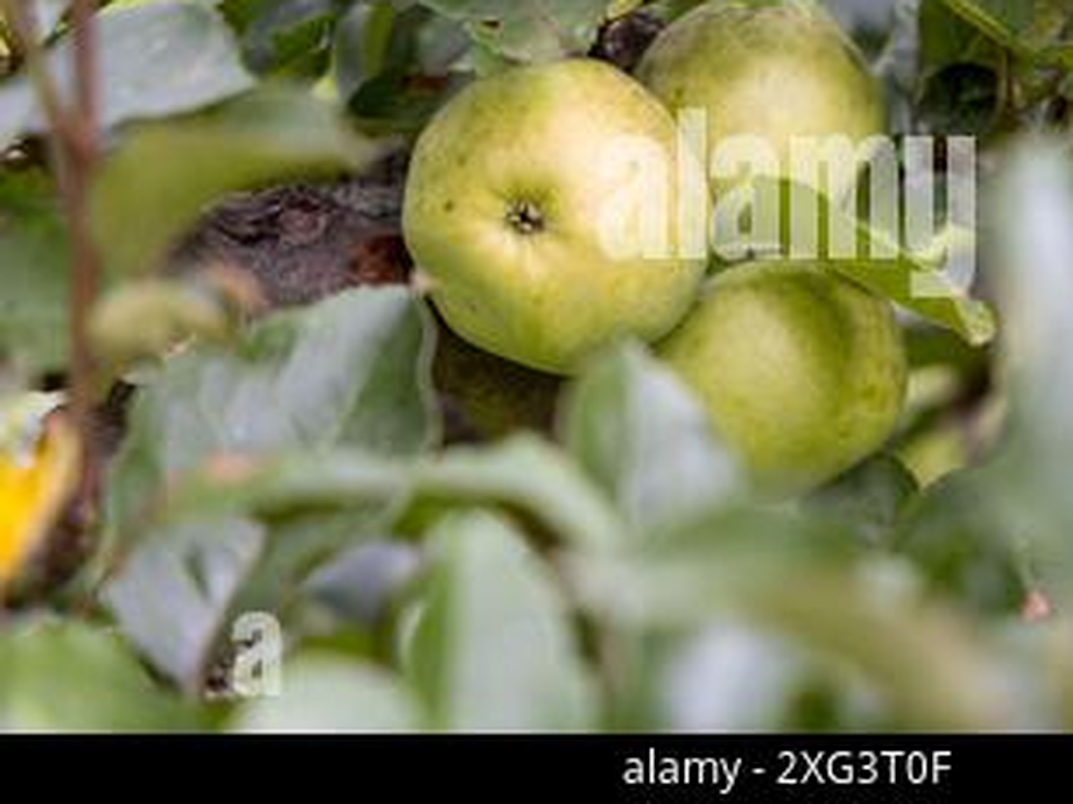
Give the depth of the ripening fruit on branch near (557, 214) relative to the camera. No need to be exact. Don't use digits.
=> thirty-three inches
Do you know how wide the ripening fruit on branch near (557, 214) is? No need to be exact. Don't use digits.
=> three inches
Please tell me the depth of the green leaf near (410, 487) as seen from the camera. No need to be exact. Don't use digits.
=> twenty-six inches
